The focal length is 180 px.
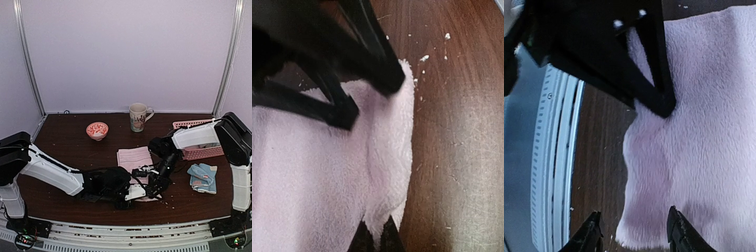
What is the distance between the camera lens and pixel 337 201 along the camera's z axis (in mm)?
112

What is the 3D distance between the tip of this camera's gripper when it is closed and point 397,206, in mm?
16

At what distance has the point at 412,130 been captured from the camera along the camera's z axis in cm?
11.4

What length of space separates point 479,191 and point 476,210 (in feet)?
0.04

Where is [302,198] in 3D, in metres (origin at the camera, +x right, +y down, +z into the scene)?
(-0.058, 0.056, 0.119)

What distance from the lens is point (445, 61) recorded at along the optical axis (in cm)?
12.4

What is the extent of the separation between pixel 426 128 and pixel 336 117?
0.06 meters

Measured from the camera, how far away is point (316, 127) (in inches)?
5.27

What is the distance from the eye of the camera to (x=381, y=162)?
0.366 ft

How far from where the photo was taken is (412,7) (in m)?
0.15

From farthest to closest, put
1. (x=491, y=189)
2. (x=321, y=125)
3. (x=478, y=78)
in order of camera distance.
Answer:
(x=321, y=125) → (x=478, y=78) → (x=491, y=189)

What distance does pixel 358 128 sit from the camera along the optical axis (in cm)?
12.5

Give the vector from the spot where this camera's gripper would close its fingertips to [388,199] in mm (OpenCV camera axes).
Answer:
(7, -11, 10)

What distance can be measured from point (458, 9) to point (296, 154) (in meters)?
0.20

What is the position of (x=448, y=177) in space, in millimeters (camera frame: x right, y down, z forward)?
(43, 32, 100)

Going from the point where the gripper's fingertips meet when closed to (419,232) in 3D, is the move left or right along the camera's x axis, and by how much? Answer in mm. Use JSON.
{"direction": "right", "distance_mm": 26}

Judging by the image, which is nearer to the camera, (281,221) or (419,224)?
(419,224)

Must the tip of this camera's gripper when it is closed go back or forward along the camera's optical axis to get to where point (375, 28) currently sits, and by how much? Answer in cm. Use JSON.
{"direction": "back", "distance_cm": 2.4}

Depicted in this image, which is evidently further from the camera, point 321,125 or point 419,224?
point 321,125

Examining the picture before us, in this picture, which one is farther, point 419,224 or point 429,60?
point 429,60

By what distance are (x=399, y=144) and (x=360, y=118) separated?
0.03 metres

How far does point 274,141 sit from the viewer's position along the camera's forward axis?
0.14 meters

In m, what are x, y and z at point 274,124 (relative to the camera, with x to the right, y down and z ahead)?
(-0.097, -0.002, 0.147)

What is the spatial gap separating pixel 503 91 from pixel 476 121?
0.115 feet

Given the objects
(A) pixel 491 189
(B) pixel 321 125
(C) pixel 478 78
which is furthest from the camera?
(B) pixel 321 125

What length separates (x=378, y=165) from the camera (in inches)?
4.41

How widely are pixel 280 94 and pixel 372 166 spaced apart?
2.82 inches
